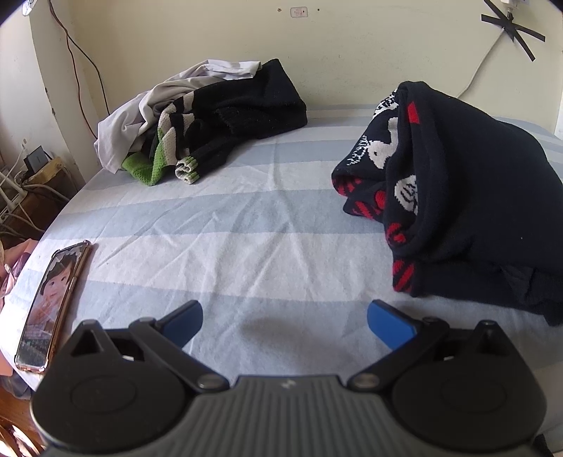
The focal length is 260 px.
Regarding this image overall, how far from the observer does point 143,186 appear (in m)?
0.30

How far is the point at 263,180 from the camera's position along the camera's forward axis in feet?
0.86

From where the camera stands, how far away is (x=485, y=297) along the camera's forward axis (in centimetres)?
12.3

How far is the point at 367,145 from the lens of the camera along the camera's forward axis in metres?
0.19

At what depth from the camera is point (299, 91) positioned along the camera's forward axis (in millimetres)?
478

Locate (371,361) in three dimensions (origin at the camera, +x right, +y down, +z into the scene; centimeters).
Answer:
(4.4, 6.5, 12.3)

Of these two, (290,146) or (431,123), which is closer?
(431,123)

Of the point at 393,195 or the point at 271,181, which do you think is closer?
the point at 393,195

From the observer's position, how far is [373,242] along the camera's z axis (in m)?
0.18

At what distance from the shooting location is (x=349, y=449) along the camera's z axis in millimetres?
36

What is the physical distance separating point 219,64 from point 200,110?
0.10 meters

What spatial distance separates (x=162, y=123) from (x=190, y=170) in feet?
0.31

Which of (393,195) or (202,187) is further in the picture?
(202,187)

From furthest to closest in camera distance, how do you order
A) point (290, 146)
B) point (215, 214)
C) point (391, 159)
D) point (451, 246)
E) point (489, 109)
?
1. point (489, 109)
2. point (290, 146)
3. point (215, 214)
4. point (391, 159)
5. point (451, 246)

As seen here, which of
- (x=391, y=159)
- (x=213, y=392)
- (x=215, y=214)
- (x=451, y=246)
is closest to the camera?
(x=213, y=392)

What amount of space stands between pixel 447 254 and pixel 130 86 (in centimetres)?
62.7

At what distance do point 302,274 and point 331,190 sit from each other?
3.81 inches

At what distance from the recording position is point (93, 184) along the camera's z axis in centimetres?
36.4

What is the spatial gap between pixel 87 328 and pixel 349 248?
0.16 meters

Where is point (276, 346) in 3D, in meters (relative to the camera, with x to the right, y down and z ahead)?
(-0.007, 0.060, 0.138)

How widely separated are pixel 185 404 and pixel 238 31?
0.57 meters

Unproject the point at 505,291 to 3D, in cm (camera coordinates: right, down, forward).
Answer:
(13.5, 3.3, 11.7)

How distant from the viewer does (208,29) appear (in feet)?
1.26
